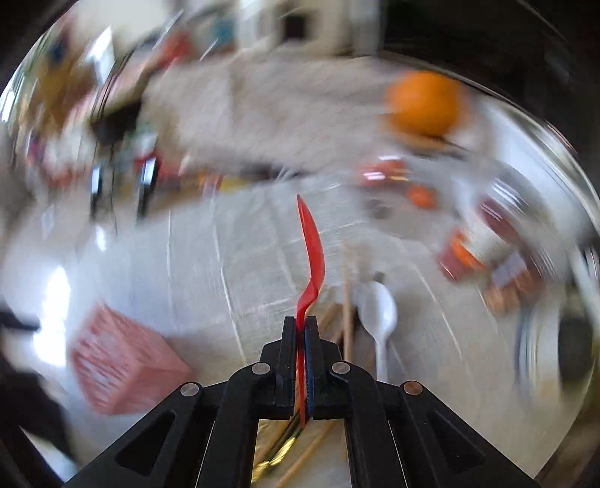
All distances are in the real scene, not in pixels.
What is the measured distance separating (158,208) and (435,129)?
844 millimetres

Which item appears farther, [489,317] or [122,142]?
[122,142]

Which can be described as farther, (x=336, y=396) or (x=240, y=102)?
(x=240, y=102)

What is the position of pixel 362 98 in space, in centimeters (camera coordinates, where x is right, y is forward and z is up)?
(11.7, 34.7, 31.6)

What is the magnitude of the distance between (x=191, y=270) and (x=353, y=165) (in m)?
0.389

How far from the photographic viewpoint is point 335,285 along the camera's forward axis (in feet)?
0.832

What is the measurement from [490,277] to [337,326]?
21.6 centimetres

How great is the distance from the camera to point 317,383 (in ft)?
0.273

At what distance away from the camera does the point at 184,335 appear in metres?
0.231

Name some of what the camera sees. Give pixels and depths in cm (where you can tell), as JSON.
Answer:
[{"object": "red spoon", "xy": [311, 255]}, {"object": "basket", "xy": [124, 368]}, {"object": "white spoon", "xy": [379, 319], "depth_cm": 23.2}]

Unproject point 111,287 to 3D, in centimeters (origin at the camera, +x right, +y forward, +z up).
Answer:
(-29.1, 26.6, -3.6)

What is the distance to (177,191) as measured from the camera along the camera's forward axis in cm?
73.5

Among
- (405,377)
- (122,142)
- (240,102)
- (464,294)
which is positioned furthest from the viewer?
(122,142)

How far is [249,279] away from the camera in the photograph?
0.262 metres

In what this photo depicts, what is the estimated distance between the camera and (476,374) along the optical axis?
186 mm

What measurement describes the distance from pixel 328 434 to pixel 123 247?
1.297ft

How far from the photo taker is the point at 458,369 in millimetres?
193

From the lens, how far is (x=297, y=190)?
32.9cm
